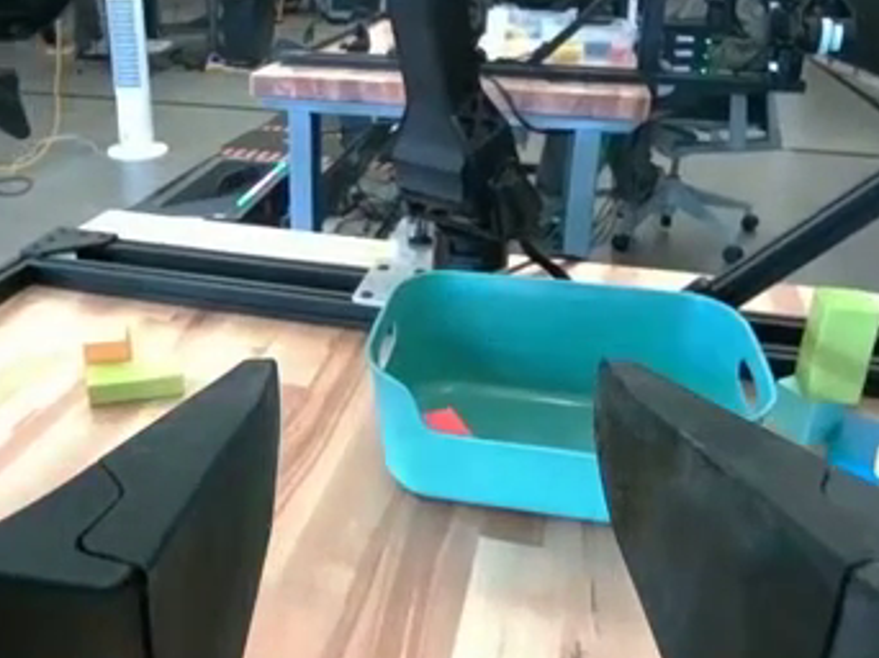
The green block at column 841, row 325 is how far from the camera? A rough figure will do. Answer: About 19 inches from the camera.
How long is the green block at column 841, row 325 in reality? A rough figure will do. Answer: around 3 inches
